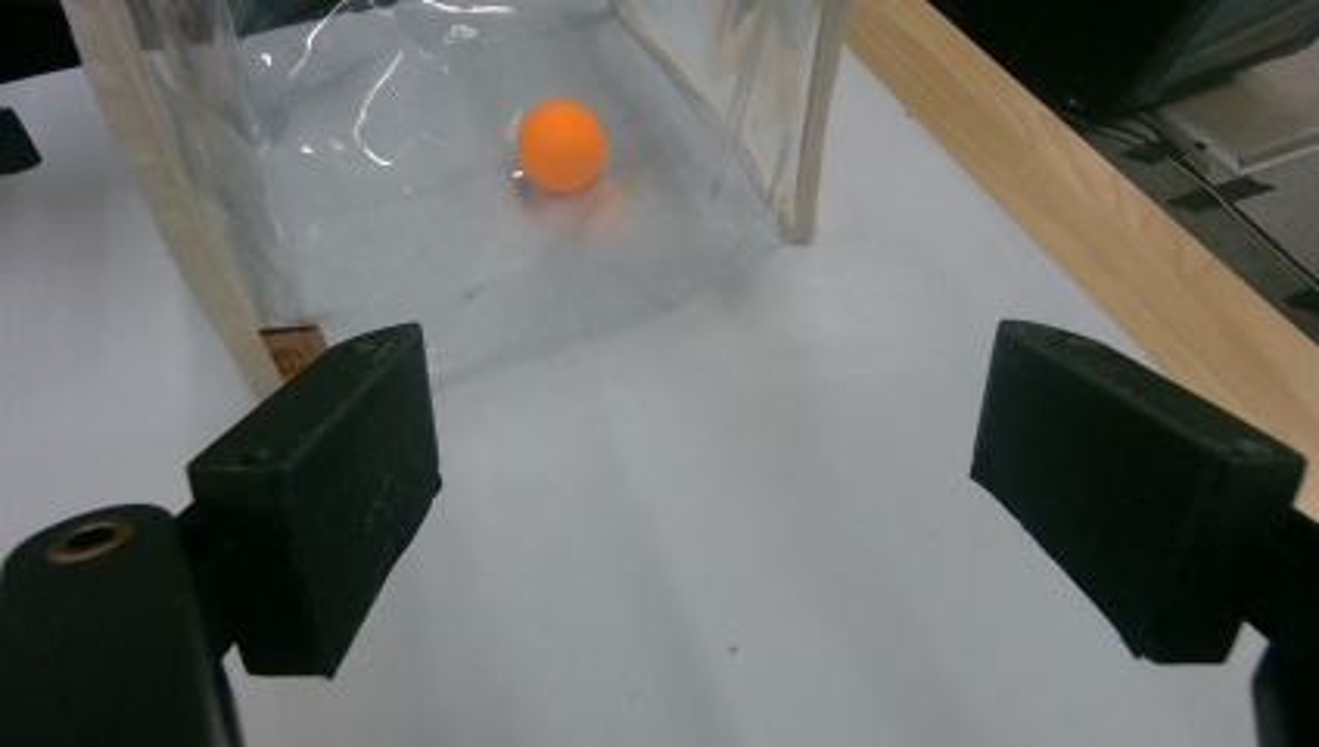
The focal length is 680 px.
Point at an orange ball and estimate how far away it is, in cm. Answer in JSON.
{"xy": [561, 135], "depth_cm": 30.6}
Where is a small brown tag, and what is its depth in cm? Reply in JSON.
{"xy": [293, 343], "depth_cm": 21.7}
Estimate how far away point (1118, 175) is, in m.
0.371
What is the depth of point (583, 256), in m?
0.303
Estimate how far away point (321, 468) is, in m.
0.071
